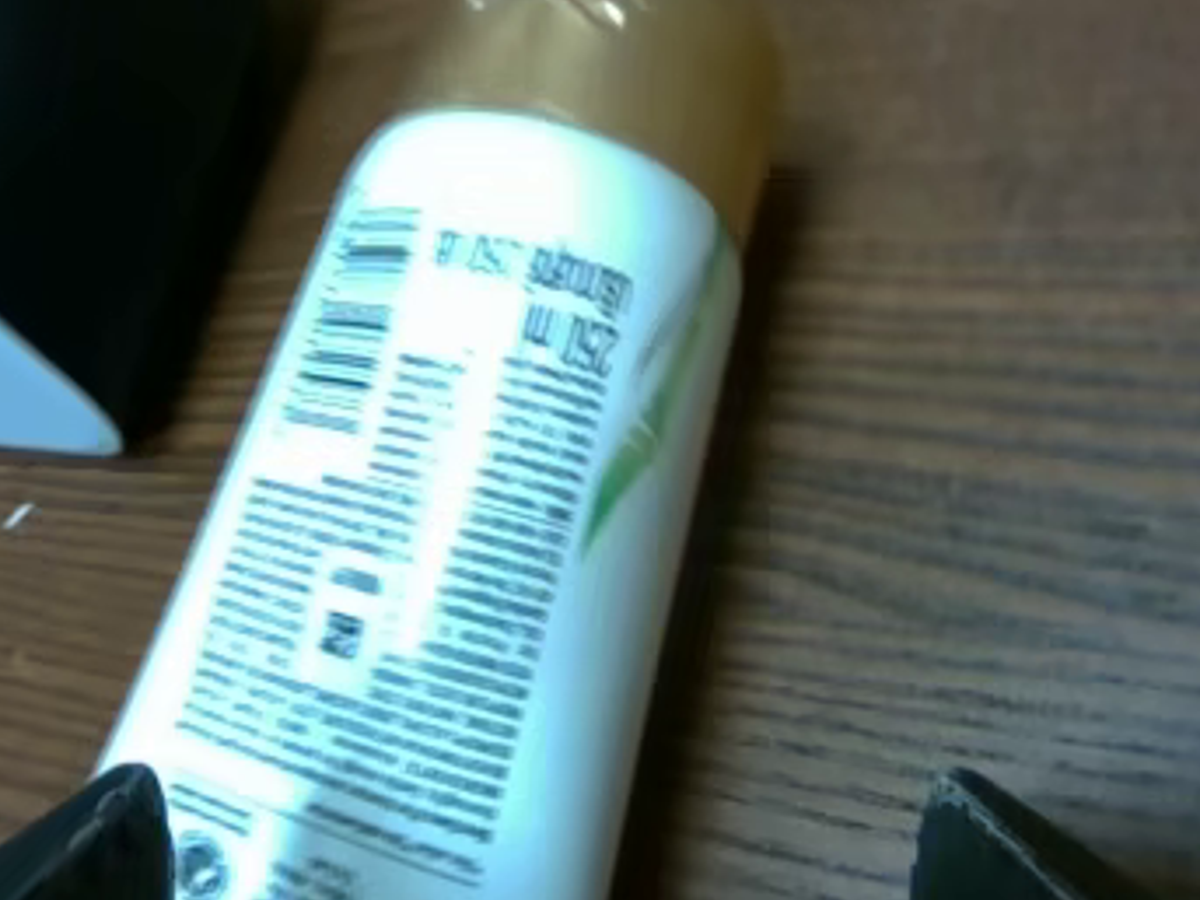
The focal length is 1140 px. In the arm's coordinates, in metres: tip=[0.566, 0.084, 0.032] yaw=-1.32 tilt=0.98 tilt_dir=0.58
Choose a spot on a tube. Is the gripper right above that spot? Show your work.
Tube: pixel (386, 709)
Going straight down, the gripper lands at: (629, 855)
Offset right in the picture ≈ -0.018 m
Offset up in the picture ≈ 0.012 m
Picture right, in the arm's axes = (cos(yaw), sin(yaw)) = (cos(-1.32), sin(-1.32)) = (0.248, -0.969)
Picture up, in the arm's axes = (-sin(yaw), cos(yaw)) = (0.969, 0.248)
Move = offset right * picture right + offset up * picture up = -0.018 * (0.248, -0.969) + 0.012 * (0.969, 0.248) = (0.007, 0.020) m
Target = tip + move = (0.566, 0.084) + (0.007, 0.020) = (0.573, 0.104) m
Length of the move = sqrt(0.007^2 + 0.020^2) = 0.021 m
Lined up (within 0.02 m)? 0.021 >= 0.02, so no
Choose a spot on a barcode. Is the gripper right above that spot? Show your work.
Barcode: pixel (341, 365)
Going straight down, the gripper lands at: (629, 855)
Offset right in the picture ≈ -0.022 m
Offset up in the picture ≈ 0.048 m
Picture right, in the arm's axes = (cos(yaw), sin(yaw)) = (cos(-1.32), sin(-1.32)) = (0.248, -0.969)
Picture up, in the arm's axes = (-sin(yaw), cos(yaw)) = (0.969, 0.248)
Move = offset right * picture right + offset up * picture up = -0.022 * (0.248, -0.969) + 0.048 * (0.969, 0.248) = (0.041, 0.033) m
Target = tip + move = (0.566, 0.084) + (0.041, 0.033) = (0.607, 0.117) m
Length of the move = sqrt(0.041^2 + 0.033^2) = 0.053 m
Lined up (within 0.02 m)? 0.053 >= 0.02, so no
